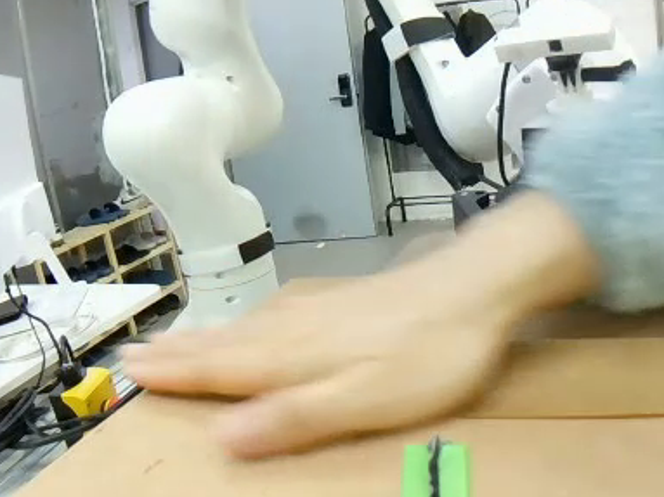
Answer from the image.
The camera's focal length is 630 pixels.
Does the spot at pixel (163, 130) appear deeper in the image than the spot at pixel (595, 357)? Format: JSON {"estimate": true}
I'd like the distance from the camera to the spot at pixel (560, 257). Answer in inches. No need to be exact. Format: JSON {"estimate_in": 8}
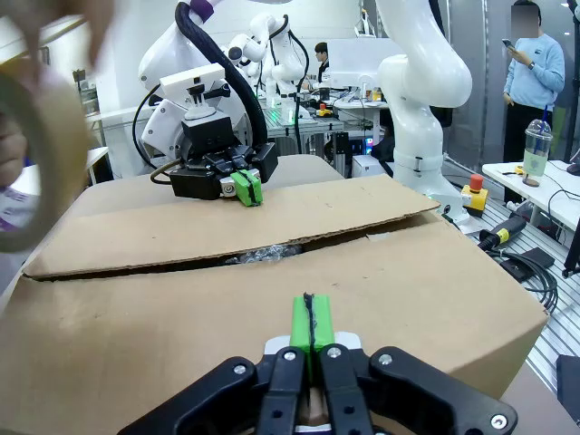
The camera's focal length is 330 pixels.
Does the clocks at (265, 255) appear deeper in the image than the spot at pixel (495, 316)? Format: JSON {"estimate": true}
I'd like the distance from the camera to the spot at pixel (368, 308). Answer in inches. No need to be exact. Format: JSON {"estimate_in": 7}
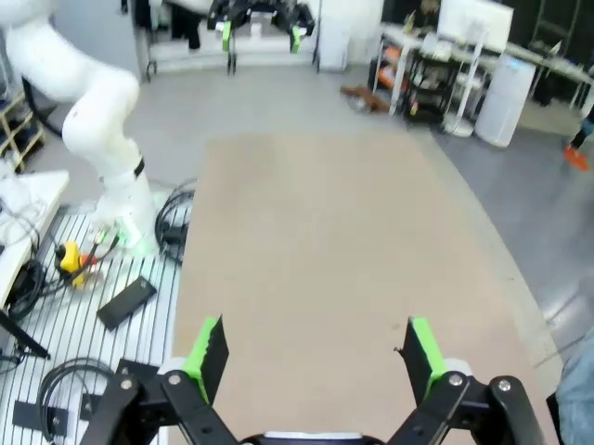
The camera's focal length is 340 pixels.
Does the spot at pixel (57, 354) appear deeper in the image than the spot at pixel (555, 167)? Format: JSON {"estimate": false}
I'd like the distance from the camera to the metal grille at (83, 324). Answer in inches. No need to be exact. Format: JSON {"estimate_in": 24}
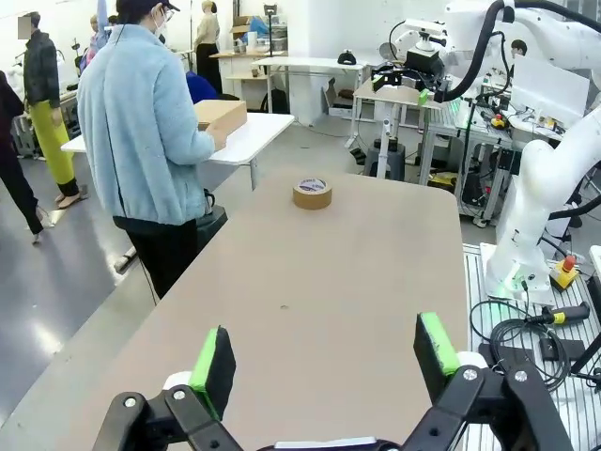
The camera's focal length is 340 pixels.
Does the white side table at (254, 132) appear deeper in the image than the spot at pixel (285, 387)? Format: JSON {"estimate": true}
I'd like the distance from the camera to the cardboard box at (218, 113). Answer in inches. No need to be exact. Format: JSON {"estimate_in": 54}
